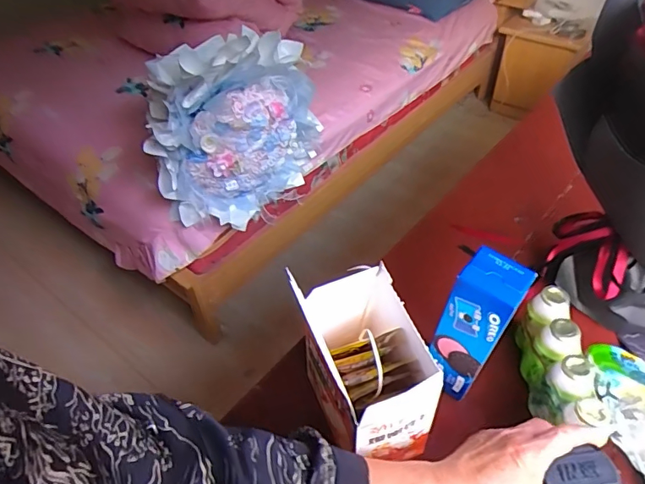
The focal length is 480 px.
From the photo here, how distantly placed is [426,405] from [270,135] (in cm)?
97.5

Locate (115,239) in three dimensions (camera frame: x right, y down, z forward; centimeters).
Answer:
(-66.5, -1.0, 152.8)

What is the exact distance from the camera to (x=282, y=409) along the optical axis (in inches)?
22.16

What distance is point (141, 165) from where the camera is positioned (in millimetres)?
1454

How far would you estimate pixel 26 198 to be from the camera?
222.0cm

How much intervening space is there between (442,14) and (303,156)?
1.375 metres

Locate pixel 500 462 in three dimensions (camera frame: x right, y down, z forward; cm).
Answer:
(14.0, 17.3, 37.5)

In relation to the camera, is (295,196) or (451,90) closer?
(295,196)

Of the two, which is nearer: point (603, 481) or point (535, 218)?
point (603, 481)

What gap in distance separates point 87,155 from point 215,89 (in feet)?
2.079

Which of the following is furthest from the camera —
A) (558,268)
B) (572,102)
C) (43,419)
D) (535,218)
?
(535,218)

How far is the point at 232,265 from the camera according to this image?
1.493 m

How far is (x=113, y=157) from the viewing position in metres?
1.488

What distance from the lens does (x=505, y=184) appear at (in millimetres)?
794

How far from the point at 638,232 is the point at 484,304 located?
22.1 centimetres

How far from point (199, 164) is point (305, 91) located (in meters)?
0.342

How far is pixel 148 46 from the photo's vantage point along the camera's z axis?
2187 millimetres

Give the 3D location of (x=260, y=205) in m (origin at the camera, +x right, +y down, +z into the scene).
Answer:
(-0.180, -0.107, 1.388)

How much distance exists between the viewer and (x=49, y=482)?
8.95 inches

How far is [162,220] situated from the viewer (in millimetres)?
1315

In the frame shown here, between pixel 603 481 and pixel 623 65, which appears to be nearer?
pixel 603 481

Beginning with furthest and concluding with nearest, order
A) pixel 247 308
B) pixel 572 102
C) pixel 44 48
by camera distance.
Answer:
pixel 44 48
pixel 247 308
pixel 572 102

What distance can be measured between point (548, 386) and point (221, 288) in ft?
3.731
